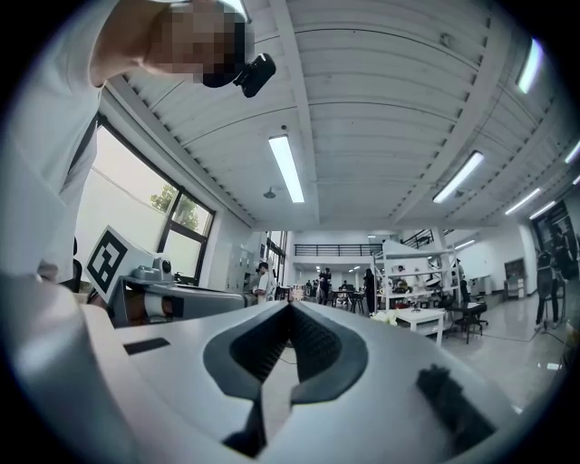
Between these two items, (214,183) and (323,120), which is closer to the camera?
(323,120)

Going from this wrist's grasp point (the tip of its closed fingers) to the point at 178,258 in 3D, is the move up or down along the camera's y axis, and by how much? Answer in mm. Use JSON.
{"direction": "down", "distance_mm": 436}

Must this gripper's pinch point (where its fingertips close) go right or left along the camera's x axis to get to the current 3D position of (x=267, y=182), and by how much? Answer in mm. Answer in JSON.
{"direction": "left", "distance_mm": 436}

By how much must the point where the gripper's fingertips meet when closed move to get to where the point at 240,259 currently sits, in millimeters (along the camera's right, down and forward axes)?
(-1054, 512, 2615)

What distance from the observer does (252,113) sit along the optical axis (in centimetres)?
125.9

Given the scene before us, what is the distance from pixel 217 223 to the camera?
2781mm

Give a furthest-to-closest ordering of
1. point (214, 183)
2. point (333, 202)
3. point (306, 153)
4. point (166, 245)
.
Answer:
point (333, 202)
point (214, 183)
point (166, 245)
point (306, 153)

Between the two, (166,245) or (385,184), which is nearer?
(166,245)

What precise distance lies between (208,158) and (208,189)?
25.52 inches

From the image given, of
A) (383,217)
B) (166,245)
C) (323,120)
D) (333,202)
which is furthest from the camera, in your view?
(383,217)

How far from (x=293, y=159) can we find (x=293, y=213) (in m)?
2.070

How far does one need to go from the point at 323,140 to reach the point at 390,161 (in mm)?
1087

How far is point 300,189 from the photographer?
6.488 feet

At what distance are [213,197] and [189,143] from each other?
1151 millimetres

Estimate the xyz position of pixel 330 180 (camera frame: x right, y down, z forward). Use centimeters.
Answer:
(64.5, -86.5, 216.5)

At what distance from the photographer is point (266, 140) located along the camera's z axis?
1.622m

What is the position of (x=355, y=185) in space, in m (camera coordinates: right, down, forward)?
(1.156, -0.853, 2.274)

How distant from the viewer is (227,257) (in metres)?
2.404

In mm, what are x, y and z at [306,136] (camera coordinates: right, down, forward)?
(169, -1078, 1348)

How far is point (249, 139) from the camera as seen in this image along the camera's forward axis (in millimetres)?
1591

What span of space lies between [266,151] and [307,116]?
84.1 cm

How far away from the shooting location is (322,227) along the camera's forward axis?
11.683ft

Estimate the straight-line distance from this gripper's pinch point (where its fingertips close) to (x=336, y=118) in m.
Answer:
1.846

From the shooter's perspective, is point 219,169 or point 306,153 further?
point 219,169

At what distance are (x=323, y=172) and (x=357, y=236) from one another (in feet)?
12.738

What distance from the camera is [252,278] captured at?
122.63 inches

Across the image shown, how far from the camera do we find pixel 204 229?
2.702m
